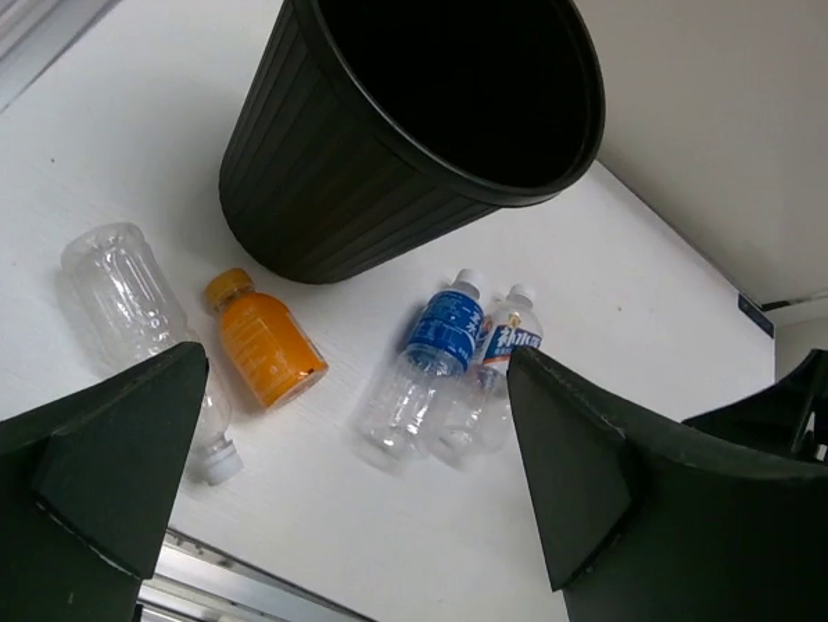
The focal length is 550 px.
Prompt: Quick check: is the gripper on the right side of the blue-labelled bottle near (432, 364)?
(1) No (2) Yes
Response: 1

Prompt: Does the white cap near (225, 461) appear to the left or to the right of the blue-labelled bottle near (432, 364) in the frame?
(1) left (2) right
Response: 1

Prompt: Must the orange bottle near (268, 347) go left or right to be in the horizontal centre of the picture?
(1) left (2) right
Response: 2

Prompt: Considering only straight-line distance, is the black bin near (426, 97) within 0.26 m of the gripper's fingertips?
(1) No (2) Yes
Response: 1

Prompt: To put the orange bottle near (268, 347) at the black bin near (426, 97), which way in the frame must it move? Select up or down.
(1) up (2) down
Response: 1

Prompt: Which side is the white cap near (225, 461) on compared to the blue label near (447, 326) in the image, right or left?
(1) left (2) right
Response: 1

Prompt: Vertical direction only, in the image: which way is the blue label near (447, 326) from the black bin near (426, 97), up or down?
(1) up (2) down
Response: 2

